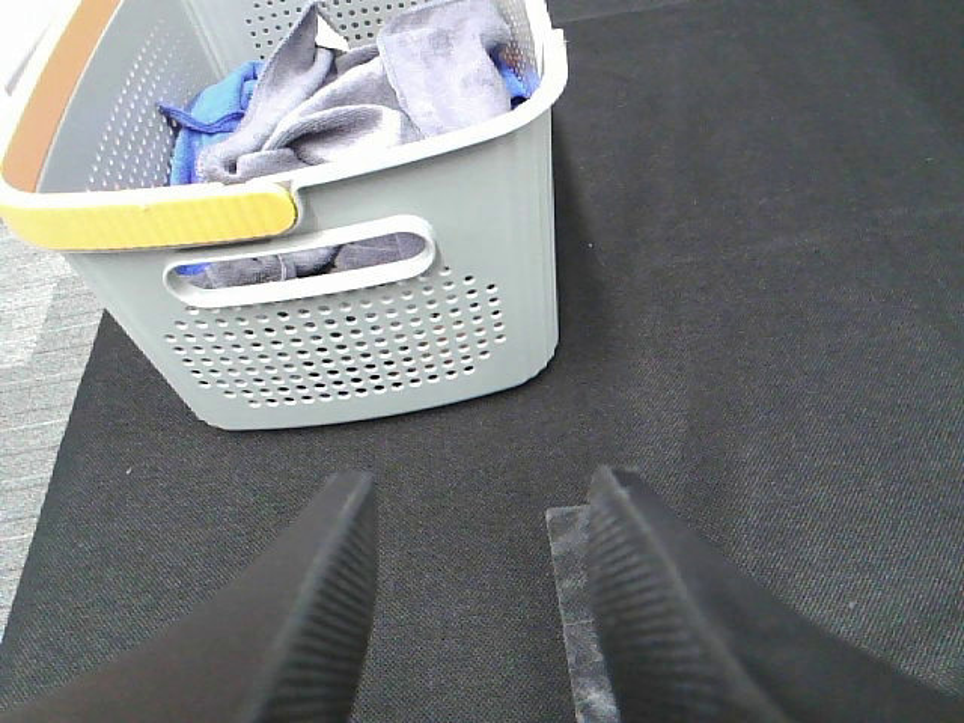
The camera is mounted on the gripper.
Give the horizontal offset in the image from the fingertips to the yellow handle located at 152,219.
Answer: Left: 12.4 cm.
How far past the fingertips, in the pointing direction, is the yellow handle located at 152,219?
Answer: Approximately 18.7 cm.
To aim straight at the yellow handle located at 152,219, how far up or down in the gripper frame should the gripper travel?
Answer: Up: 0.9 cm.
